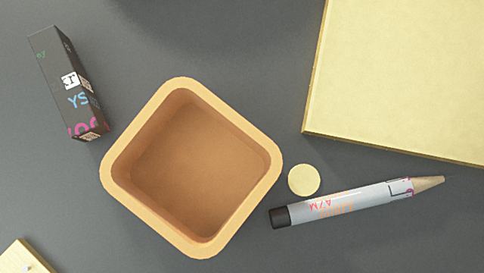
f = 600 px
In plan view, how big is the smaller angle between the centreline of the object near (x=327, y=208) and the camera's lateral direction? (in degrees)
13 deg
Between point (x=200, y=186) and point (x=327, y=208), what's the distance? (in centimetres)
9cm
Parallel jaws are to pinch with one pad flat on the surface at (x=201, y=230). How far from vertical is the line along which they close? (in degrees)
0 deg
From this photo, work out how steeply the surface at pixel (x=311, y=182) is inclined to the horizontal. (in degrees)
0 deg
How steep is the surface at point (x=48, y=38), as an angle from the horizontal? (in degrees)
0 deg
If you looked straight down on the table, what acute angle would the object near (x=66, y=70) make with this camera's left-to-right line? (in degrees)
65 deg
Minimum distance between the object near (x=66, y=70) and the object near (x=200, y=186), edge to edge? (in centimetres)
2cm
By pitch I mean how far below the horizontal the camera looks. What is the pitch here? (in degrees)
85 deg
